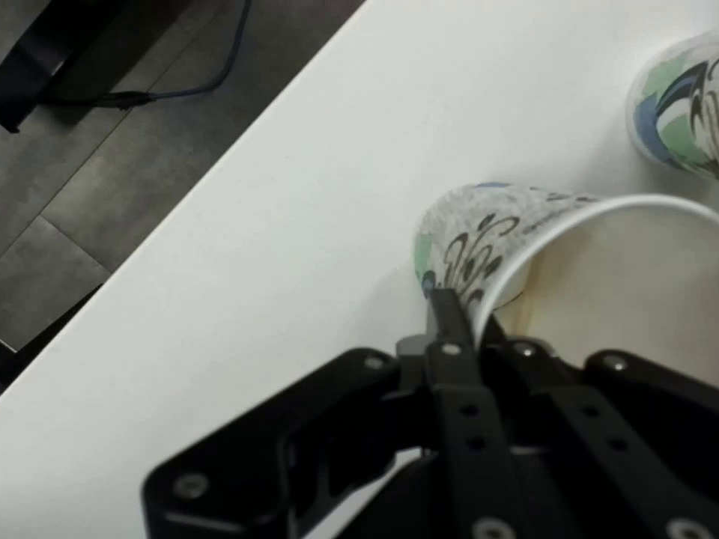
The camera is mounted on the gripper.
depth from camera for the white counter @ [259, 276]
It's about 0.277 meters away.
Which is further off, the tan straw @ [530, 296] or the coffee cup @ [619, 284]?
The tan straw is further away.
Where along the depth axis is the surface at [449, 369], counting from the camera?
Looks like 0.119 meters.
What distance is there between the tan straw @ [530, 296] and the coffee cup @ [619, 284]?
About 0.051 meters, straight-line.
